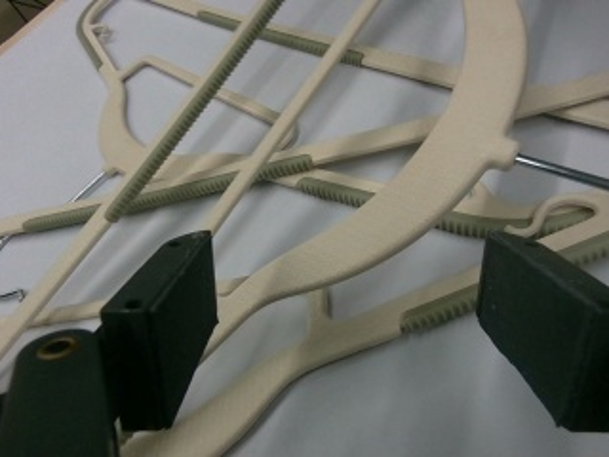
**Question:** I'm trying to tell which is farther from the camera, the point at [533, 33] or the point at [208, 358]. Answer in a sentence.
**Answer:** Comparing how far the point at [533, 33] and the point at [208, 358] are from the camera, the farther is the point at [533, 33].

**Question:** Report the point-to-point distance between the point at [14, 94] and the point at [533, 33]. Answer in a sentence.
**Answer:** As the crow flies, the point at [14, 94] to the point at [533, 33] is 34.8 cm.

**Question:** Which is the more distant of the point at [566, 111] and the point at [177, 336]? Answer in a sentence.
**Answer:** Out of the point at [566, 111] and the point at [177, 336], the one further from the camera is the point at [566, 111].

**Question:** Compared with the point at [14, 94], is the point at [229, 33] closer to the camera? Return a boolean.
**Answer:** True

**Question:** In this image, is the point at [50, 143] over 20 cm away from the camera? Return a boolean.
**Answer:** True

